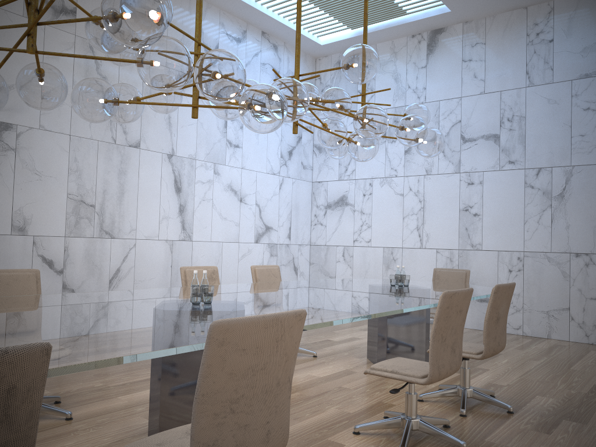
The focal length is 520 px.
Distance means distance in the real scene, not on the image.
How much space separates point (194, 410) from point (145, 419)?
2.18 meters

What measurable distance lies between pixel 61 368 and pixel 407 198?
787cm

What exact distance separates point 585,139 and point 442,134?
3810 mm

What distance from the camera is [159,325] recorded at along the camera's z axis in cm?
245

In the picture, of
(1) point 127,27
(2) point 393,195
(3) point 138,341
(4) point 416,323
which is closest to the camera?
(3) point 138,341

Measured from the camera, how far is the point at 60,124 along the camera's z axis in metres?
6.25

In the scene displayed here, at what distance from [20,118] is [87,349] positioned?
495 centimetres

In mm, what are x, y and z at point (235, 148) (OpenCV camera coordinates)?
(-1040, -1253, 8581)

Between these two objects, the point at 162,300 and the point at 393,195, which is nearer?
the point at 162,300

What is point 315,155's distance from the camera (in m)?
10.3

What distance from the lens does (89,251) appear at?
654cm

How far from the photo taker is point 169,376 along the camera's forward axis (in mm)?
3106

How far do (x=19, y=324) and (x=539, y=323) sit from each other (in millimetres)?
7157

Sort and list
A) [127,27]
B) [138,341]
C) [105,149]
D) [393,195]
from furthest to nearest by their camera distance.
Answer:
[393,195]
[105,149]
[127,27]
[138,341]

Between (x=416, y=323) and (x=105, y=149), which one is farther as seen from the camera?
(x=105, y=149)

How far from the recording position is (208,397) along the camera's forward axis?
1664mm

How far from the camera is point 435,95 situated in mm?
8761

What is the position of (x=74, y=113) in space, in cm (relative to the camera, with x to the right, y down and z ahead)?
(-276, -136, 639)

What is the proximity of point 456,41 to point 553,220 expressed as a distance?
3.35 metres

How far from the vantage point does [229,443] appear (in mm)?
1742

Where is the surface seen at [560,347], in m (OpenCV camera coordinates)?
(3.48, 1.64, 6.84)

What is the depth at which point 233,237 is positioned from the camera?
855cm

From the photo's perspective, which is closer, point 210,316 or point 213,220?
point 210,316
